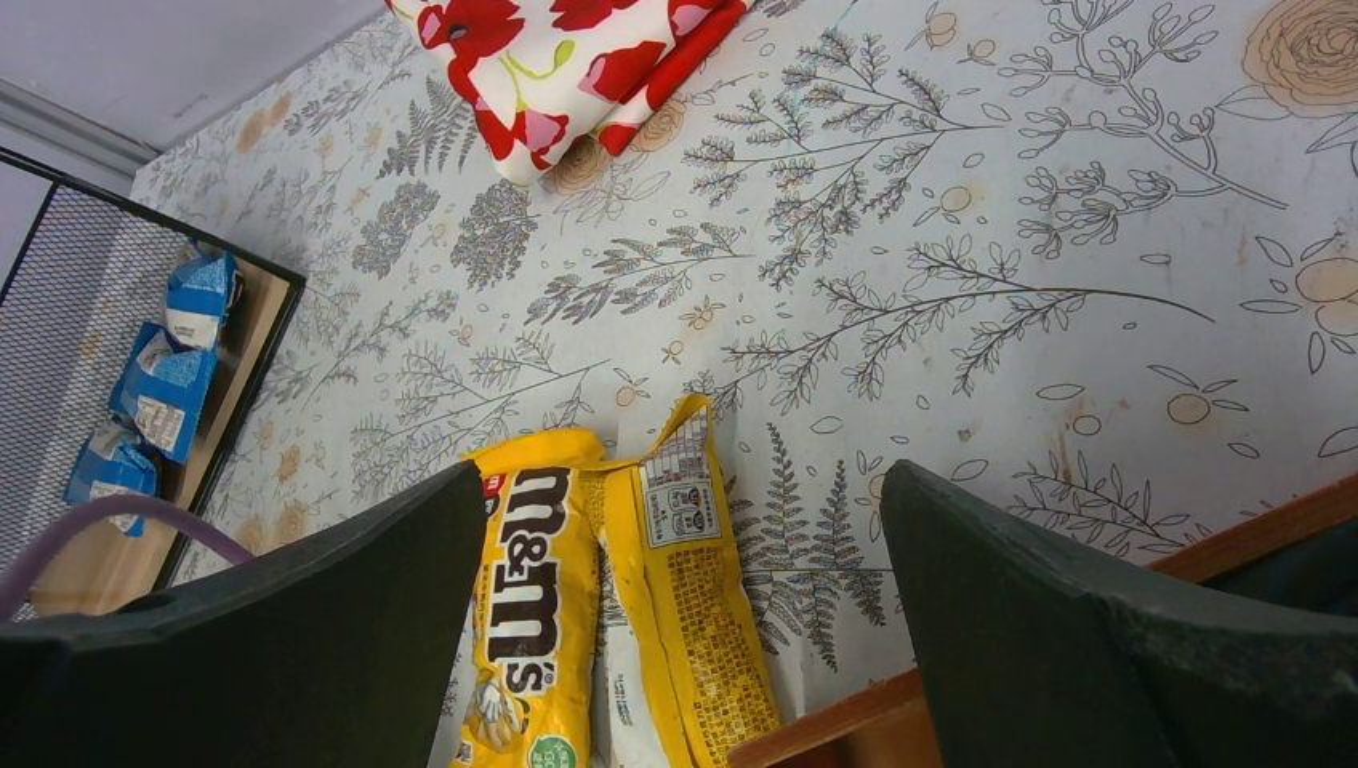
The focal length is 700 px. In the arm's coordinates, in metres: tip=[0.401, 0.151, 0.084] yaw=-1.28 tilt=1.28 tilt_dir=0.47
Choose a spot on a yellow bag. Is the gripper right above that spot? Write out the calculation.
Yellow bag: at (526, 727)
Going straight down, the gripper lands at: (822, 526)
Offset right in the image ≈ -0.097 m
Offset up in the image ≈ -0.059 m
Image right, in the arm's axes = (cos(yaw), sin(yaw)) = (cos(-1.28), sin(-1.28)) = (0.287, -0.958)
Image up, in the arm's axes = (-sin(yaw), cos(yaw)) = (0.958, 0.287)
Move = offset right × image right + offset up × image up = -0.097 × (0.287, -0.958) + (-0.059) × (0.958, 0.287) = (-0.084, 0.076) m
Goal = tip + move = (0.401, 0.151) + (-0.084, 0.076) = (0.317, 0.227) m
Distance to move = √((-0.084)² + 0.076²) = 0.113 m
Lined up (within 0.02 m)? 0.113 ≥ 0.02, so no
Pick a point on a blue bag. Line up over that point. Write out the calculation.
Blue bag: at (157, 396)
Going straight down, the gripper lands at: (822, 526)
Offset right in the image ≈ -0.385 m
Offset up in the image ≈ 0.105 m
Image right, in the arm's axes = (cos(yaw), sin(yaw)) = (cos(-1.28), sin(-1.28)) = (0.287, -0.958)
Image up, in the arm's axes = (-sin(yaw), cos(yaw)) = (0.958, 0.287)
Move = offset right × image right + offset up × image up = -0.385 × (0.287, -0.958) + 0.105 × (0.958, 0.287) = (-0.010, 0.399) m
Goal = tip + move = (0.401, 0.151) + (-0.010, 0.399) = (0.391, 0.550) m
Distance to move = √((-0.010)² + 0.399²) = 0.399 m
Lined up before moving (within 0.02 m)? 0.399 ≥ 0.02, so no
